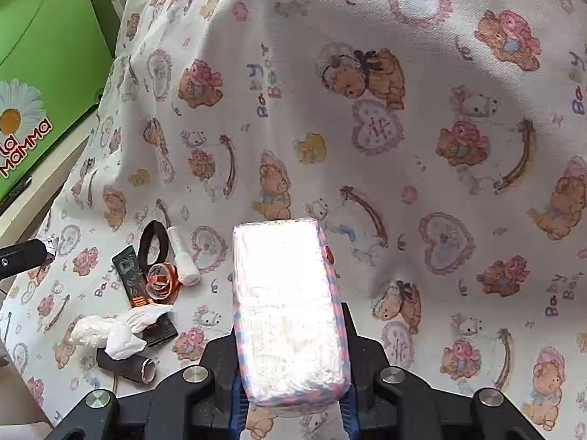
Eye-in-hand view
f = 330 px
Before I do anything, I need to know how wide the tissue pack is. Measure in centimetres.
3 cm
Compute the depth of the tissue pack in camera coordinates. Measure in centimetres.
8 cm
